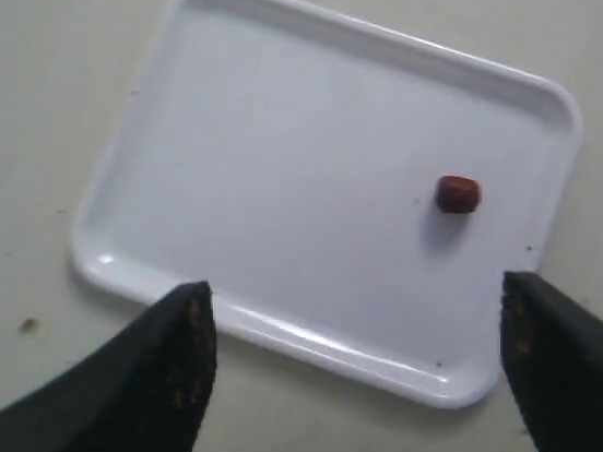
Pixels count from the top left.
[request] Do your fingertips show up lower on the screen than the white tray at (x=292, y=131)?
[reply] Yes.
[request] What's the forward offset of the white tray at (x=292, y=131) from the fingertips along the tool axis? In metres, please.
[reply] Something like 0.211 m.
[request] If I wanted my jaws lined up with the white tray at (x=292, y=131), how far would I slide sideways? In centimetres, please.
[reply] Around 3.5 cm left.
